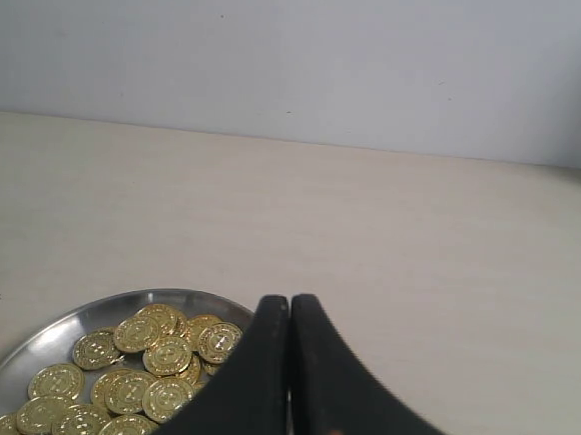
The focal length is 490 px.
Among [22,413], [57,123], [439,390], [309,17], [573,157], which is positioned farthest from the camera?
[57,123]

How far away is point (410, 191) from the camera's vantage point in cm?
60.1

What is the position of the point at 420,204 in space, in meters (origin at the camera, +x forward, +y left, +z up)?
(0.574, -0.150, 0.015)

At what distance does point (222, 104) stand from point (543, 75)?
15.91 inches

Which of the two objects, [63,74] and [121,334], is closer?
[121,334]

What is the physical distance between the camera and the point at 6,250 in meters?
0.467

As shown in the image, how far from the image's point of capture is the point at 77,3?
0.625m

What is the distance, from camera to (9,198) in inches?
21.46

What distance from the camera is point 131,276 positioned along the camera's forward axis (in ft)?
1.454

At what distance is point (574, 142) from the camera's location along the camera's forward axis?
640 millimetres

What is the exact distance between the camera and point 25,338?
35.6 centimetres

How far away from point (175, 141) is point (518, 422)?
0.531 meters

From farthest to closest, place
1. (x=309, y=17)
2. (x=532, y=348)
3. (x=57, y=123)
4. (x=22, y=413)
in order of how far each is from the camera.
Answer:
1. (x=57, y=123)
2. (x=309, y=17)
3. (x=532, y=348)
4. (x=22, y=413)

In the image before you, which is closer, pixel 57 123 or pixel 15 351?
pixel 15 351

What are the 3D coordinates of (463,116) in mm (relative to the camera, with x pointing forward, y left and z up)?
(631, -221, 129)

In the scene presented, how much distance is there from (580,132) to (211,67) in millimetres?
479

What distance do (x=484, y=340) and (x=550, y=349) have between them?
5.0cm

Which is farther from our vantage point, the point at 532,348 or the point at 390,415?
the point at 532,348

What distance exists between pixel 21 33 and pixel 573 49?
27.53 inches

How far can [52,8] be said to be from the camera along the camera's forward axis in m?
0.635

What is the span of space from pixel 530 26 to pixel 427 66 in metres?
0.116

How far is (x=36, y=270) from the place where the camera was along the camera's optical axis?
1.461ft

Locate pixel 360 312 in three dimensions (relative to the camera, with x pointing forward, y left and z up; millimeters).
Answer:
(417, -58, -79)
